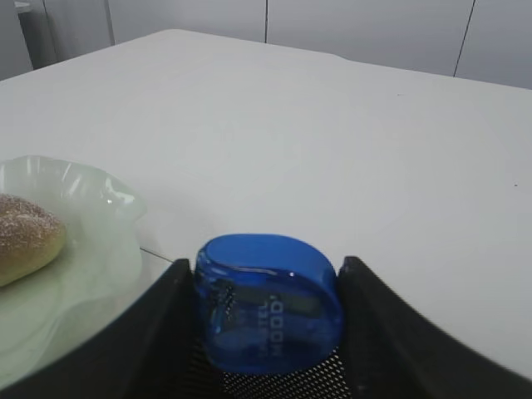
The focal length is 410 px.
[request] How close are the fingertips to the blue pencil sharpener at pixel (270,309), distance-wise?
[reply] 1.8 centimeters.
